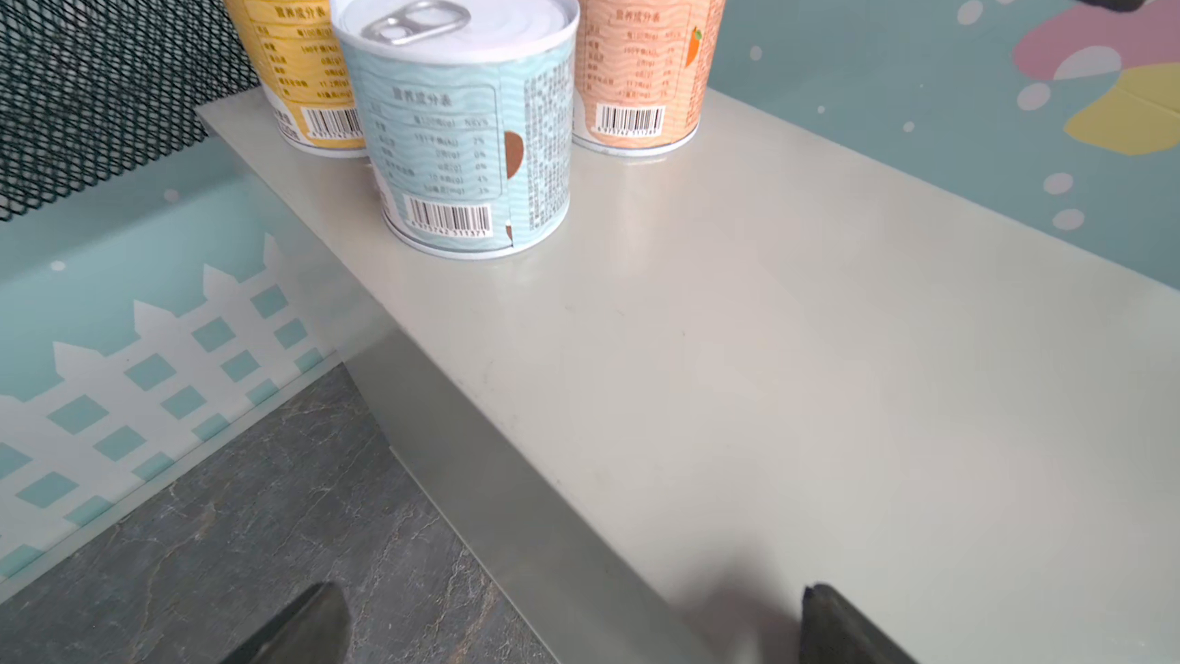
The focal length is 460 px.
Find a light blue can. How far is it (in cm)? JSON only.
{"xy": [457, 36], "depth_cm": 12.8}
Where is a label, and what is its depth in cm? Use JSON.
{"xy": [649, 31], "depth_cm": 17.1}
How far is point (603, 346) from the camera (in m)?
0.14
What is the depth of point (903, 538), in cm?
11.1
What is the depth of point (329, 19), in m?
0.16
